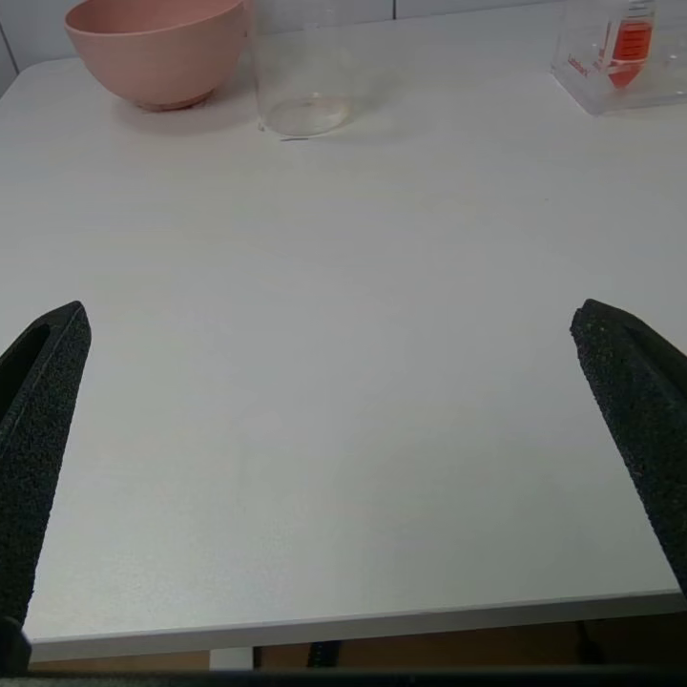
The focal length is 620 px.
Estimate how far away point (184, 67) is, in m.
0.47
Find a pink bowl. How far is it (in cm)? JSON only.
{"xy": [159, 46], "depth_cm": 45.1}
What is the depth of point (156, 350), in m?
0.31
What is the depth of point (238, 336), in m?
0.31
